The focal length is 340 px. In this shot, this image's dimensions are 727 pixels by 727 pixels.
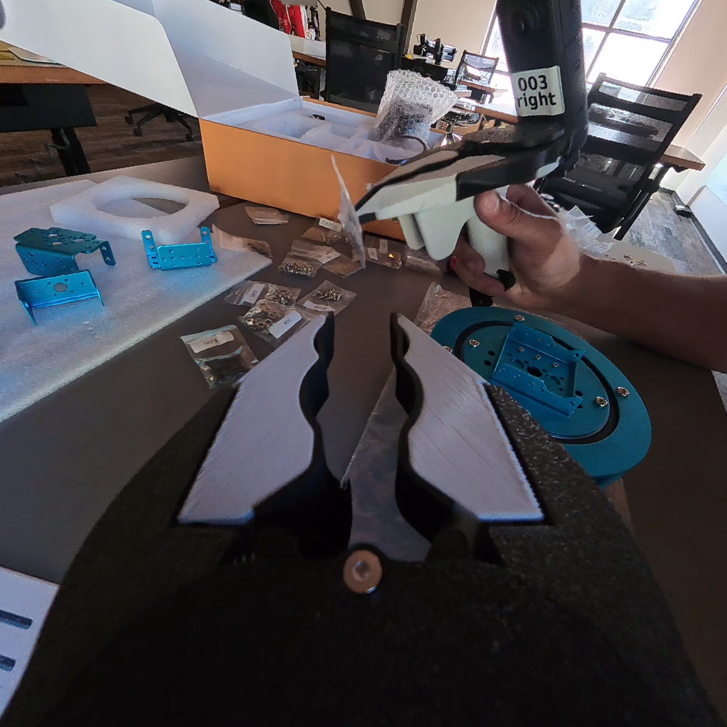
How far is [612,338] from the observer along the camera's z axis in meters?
0.364

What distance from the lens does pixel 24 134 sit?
7.902ft

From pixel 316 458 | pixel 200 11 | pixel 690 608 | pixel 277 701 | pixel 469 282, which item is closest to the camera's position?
pixel 277 701

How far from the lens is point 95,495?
0.179m

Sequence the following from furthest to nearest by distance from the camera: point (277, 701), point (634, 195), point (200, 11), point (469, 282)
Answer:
point (634, 195) → point (200, 11) → point (469, 282) → point (277, 701)

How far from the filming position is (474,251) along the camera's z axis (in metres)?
0.276

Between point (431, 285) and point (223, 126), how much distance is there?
318mm

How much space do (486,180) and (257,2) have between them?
4703 mm

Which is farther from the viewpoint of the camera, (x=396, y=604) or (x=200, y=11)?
(x=200, y=11)

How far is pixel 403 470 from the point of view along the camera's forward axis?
0.073 m

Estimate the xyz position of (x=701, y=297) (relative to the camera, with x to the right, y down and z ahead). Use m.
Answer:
(0.312, -0.062, 0.310)

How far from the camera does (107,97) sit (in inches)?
134.40

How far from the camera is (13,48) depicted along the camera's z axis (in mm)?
854

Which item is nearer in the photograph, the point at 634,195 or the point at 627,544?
the point at 627,544

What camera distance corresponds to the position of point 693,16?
149.75 inches

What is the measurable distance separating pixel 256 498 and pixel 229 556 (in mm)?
10

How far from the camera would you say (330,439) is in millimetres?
224

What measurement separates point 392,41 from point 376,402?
2262mm

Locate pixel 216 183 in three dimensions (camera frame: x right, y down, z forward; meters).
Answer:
(-0.197, -0.243, 0.455)

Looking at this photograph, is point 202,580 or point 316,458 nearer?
point 202,580

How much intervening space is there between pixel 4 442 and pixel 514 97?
0.391 metres

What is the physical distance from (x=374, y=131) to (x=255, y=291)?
0.438 metres

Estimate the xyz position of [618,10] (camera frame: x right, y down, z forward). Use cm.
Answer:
(320.7, -443.9, 407.7)
